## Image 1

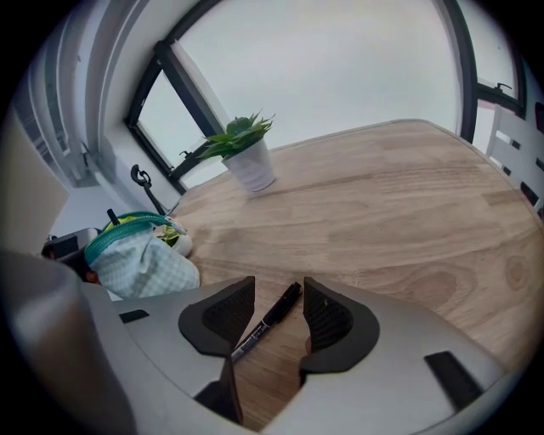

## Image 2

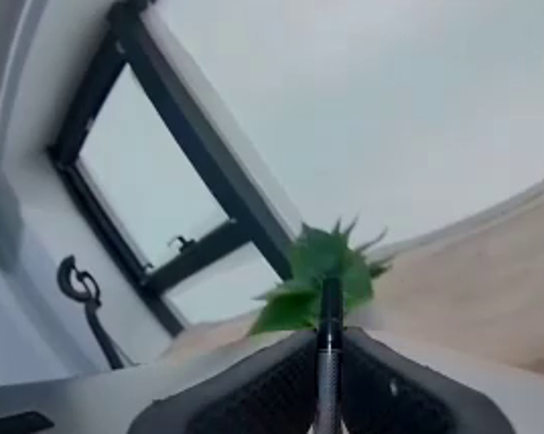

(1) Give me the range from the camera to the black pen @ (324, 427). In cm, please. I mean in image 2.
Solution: 9.9
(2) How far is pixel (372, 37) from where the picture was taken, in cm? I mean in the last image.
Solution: 67.1
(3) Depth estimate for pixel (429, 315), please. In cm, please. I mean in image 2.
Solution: 32.5
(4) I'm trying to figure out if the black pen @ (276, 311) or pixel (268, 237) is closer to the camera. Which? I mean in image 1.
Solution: black pen @ (276, 311)
